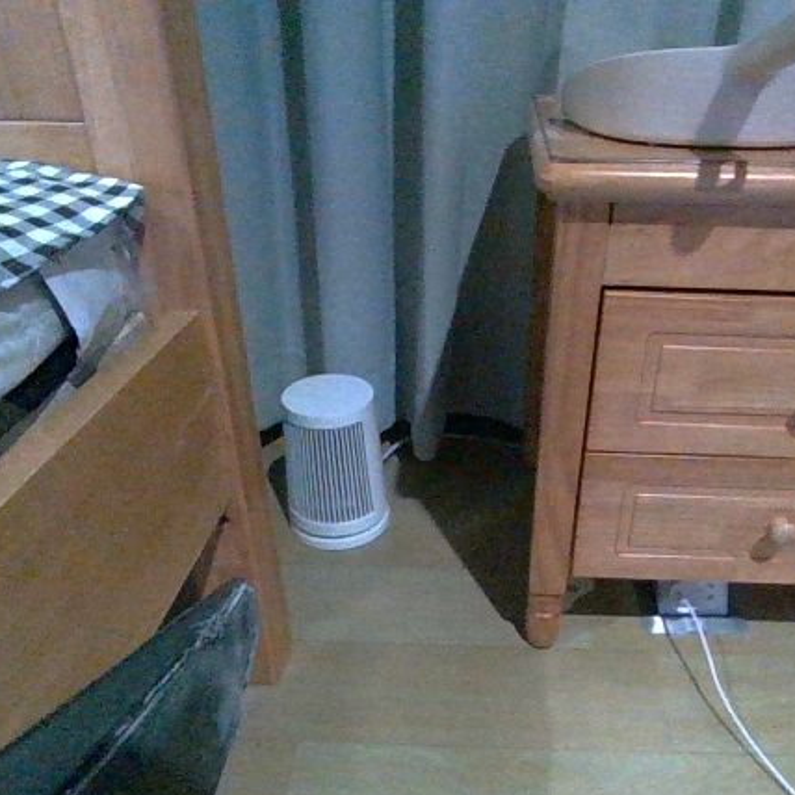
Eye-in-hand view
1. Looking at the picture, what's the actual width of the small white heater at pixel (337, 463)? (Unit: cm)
12.0 cm
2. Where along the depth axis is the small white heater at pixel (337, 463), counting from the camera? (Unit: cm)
88.7 cm
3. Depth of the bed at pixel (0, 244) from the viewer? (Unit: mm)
366 mm
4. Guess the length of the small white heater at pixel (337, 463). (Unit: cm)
22.3 cm
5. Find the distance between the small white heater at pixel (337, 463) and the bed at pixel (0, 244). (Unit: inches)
21.1 in
